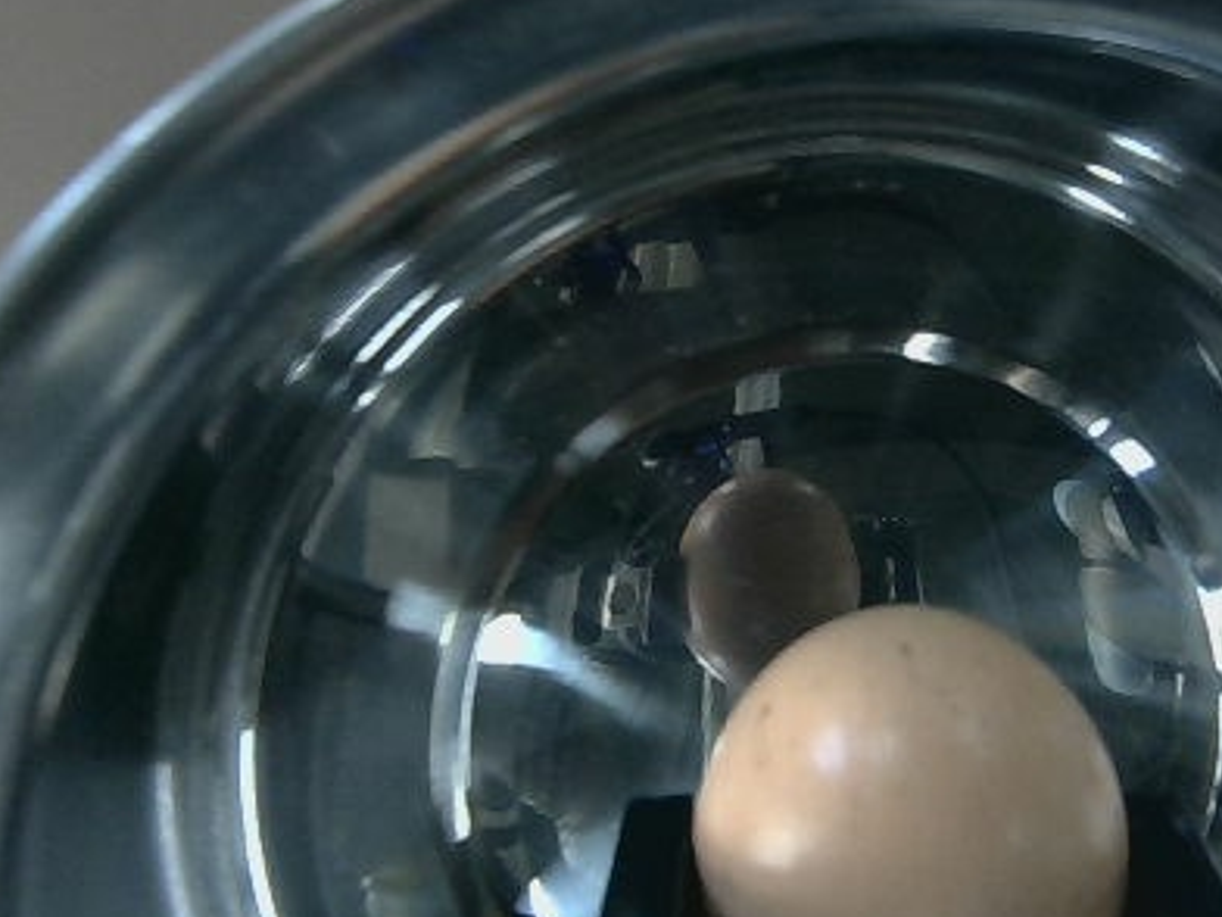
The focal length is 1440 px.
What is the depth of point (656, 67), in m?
0.158
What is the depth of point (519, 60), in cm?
14.7
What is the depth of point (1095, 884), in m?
0.138
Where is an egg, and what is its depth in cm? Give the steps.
Position in the image: (911, 828)
Edges: (696, 857), (1126, 857)
Apparent size = 1126 - 696 = 430 px
Actual size ~ 4.2 cm
Distance = focal length * actual size / apparent size = 1440 * 4.2 / 430 = 14.1 cm
